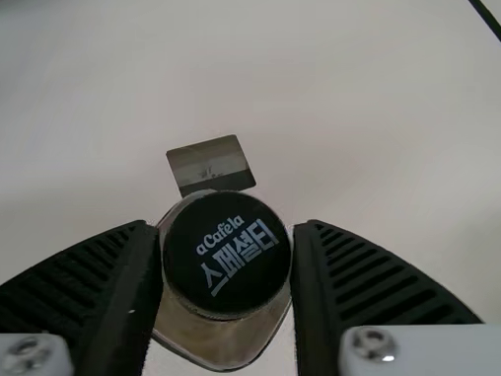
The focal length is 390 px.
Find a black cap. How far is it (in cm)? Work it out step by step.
Pixel: (227, 253)
Edge pixels: (181, 210), (270, 299)
Apparent size = sqrt((270 - 181)^2 + (299 - 210)^2) = 126 px
Actual size ≈ 3.8 cm
Distance from the camera = focal length * actual size / apparent size = 390 * 3.8 / 126 = 11.8 cm
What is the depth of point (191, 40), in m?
0.364
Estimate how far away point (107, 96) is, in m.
0.324
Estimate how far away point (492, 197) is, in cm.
35.7
